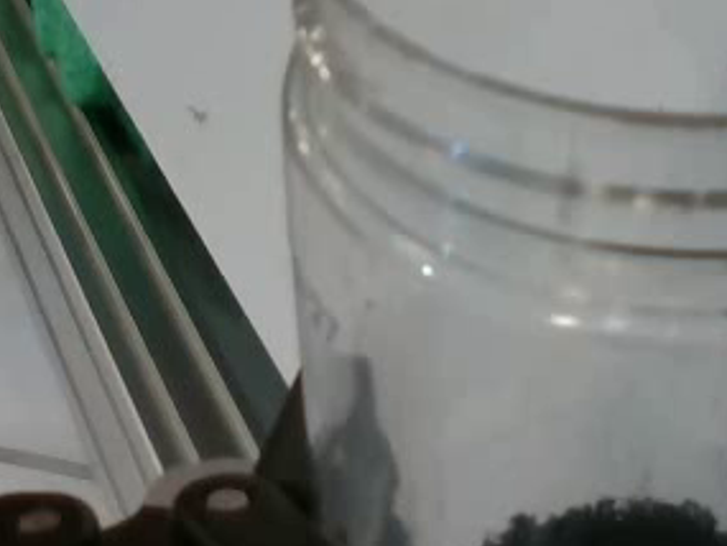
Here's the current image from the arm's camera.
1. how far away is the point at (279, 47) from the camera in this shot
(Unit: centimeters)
51.1 cm
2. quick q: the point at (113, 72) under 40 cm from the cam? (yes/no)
no
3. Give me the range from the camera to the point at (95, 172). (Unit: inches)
32.0 in
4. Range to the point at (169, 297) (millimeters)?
745 mm
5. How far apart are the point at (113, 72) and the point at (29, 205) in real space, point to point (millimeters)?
178 mm
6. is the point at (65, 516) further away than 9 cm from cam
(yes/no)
yes
